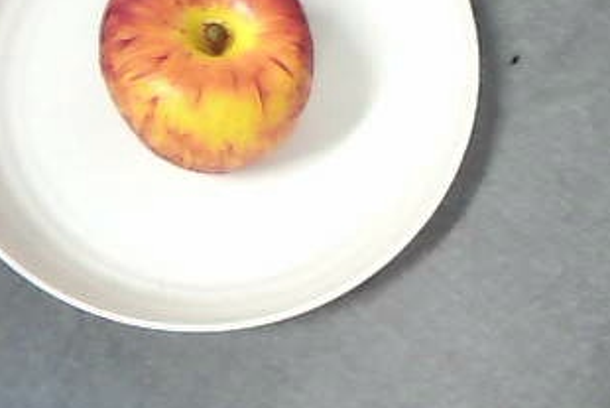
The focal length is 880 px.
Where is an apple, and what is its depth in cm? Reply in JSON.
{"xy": [203, 28], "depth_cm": 29.1}
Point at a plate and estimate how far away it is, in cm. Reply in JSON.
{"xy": [148, 243], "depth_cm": 33.3}
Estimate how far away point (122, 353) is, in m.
0.331
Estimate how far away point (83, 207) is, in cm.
33.3
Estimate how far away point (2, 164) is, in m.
0.332
